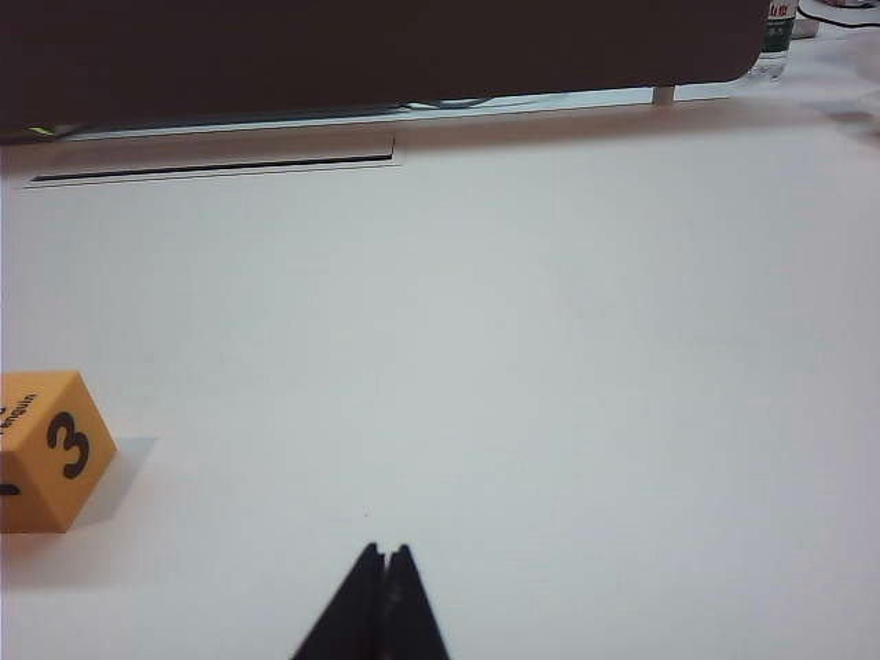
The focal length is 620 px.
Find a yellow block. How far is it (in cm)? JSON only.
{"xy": [43, 450], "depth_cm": 25.5}
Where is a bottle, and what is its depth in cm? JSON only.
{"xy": [777, 29], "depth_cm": 77.6}
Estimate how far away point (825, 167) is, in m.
0.542
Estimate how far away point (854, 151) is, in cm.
56.8
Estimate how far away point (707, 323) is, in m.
0.363
